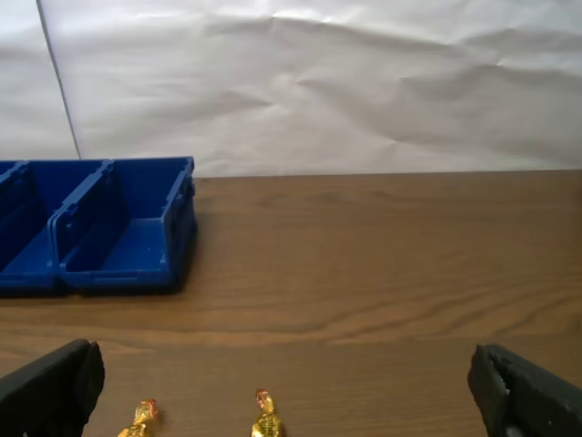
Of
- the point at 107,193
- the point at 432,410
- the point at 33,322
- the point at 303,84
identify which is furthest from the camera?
the point at 303,84

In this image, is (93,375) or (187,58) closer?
(93,375)

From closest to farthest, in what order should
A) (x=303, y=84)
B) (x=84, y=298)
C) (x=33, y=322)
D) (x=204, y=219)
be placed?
(x=33, y=322) < (x=84, y=298) < (x=204, y=219) < (x=303, y=84)

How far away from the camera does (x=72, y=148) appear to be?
1.904ft

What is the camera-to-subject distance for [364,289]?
38.4cm

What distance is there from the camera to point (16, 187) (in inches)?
17.02

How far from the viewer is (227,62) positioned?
0.54 m

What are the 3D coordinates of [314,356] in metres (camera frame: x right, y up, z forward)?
(0.019, -0.109, 0.312)

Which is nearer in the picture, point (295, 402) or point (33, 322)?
point (295, 402)

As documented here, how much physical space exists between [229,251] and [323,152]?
0.24 metres

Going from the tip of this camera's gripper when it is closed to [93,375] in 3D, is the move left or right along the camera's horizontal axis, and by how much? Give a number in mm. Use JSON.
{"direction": "left", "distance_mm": 47}

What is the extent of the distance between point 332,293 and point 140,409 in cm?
19.0

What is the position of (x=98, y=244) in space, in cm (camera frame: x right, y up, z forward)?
(-19.8, -2.7, 40.8)

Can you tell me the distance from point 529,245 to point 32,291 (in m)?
0.52

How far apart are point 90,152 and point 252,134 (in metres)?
0.24

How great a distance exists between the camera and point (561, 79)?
0.57 meters

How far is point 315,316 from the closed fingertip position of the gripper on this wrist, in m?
0.26

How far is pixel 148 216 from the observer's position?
0.50 metres

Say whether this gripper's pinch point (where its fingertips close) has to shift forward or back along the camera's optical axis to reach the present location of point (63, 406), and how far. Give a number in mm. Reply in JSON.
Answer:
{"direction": "back", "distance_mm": 17}

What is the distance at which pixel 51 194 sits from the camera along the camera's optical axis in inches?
18.82

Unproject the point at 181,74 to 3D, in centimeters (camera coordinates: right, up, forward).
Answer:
(-14.9, 19.5, 54.0)

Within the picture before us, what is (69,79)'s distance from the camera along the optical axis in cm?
53.6

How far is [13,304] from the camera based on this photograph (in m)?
0.37

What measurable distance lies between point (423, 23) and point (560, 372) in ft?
1.43

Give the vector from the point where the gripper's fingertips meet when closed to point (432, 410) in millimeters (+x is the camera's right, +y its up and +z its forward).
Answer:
(97, -100, 170)

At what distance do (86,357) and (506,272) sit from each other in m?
0.41

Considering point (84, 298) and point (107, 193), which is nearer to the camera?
point (84, 298)
